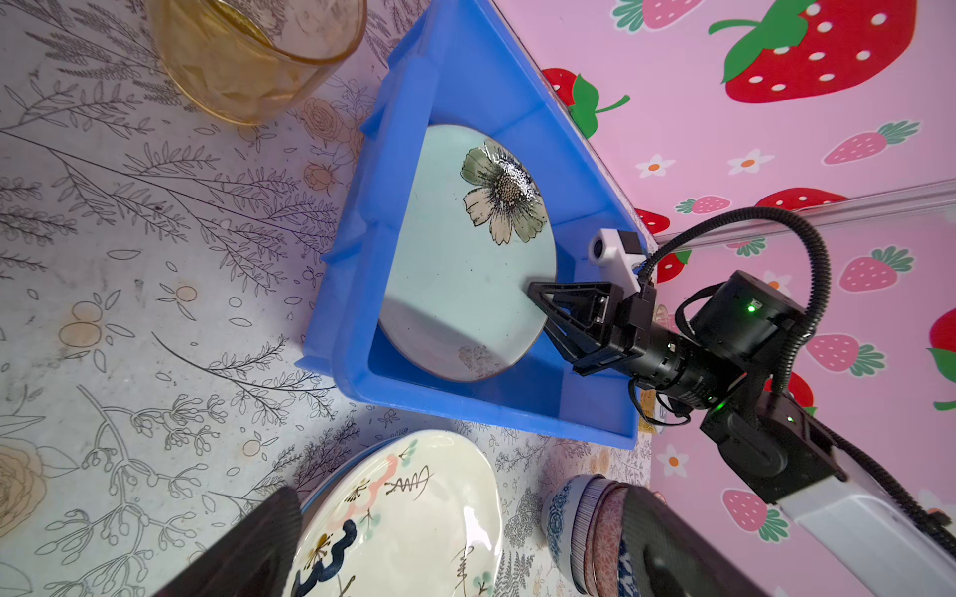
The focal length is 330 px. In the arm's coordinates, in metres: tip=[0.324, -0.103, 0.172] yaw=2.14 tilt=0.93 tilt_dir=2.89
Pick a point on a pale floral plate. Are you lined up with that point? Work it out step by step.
Pale floral plate: at (463, 322)
Where the gripper would land if lowered vertically: (275, 424)
Offset right in the picture ≈ 0.128 m
Offset up in the picture ≈ 0.065 m
Picture right, in the arm's axes = (cos(yaw), sin(yaw)) = (cos(2.14), sin(2.14)) = (-0.539, 0.842)
Picture up, in the arm's axes = (-sin(yaw), cos(yaw)) = (-0.842, -0.539)
Move = offset right × picture right + offset up × picture up = 0.128 × (-0.539, 0.842) + 0.065 × (-0.842, -0.539) = (-0.124, 0.073) m
Target = tip + move = (0.324, -0.103) + (-0.124, 0.073) = (0.200, -0.030) m
Distance to move = √((-0.124)² + 0.073²) = 0.144 m
Lined up (within 0.02 m)? 0.144 ≥ 0.02, so no
